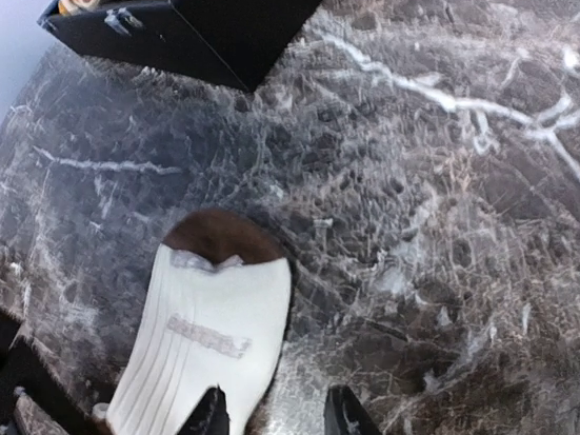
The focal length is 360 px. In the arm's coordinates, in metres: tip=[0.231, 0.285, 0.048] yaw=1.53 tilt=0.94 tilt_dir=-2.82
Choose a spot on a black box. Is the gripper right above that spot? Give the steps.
Black box: pixel (221, 30)
Spot straight below the gripper: (325, 393)
Error right in the image ~ -0.028 m
Error up in the image ~ 0.166 m
Image right, in the arm's axes = (cos(yaw), sin(yaw)) = (cos(1.53), sin(1.53)) = (0.041, 0.999)
Image up, in the arm's axes = (-sin(yaw), cos(yaw)) = (-0.999, 0.041)
Move = error right * image right + error up * image up = -0.028 * (0.041, 0.999) + 0.166 * (-0.999, 0.041) = (-0.167, -0.021) m
Goal = tip + move = (0.231, 0.285) + (-0.167, -0.021) = (0.064, 0.264) m
Length of the move = sqrt((-0.167)**2 + (-0.021)**2) = 0.168 m
Lined up (within 0.02 m)? 0.168 >= 0.02, so no
